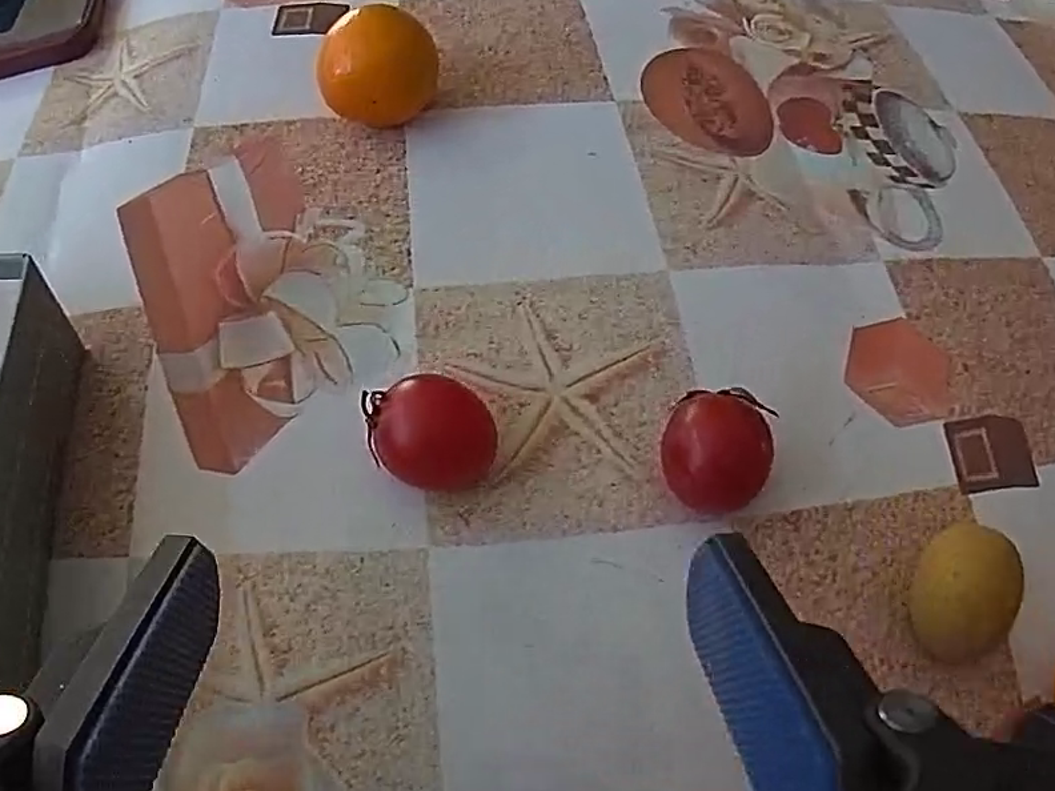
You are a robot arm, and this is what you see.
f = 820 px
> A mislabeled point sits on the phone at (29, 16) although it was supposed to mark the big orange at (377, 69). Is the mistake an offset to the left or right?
left
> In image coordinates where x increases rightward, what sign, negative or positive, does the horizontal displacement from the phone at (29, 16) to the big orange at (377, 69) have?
positive
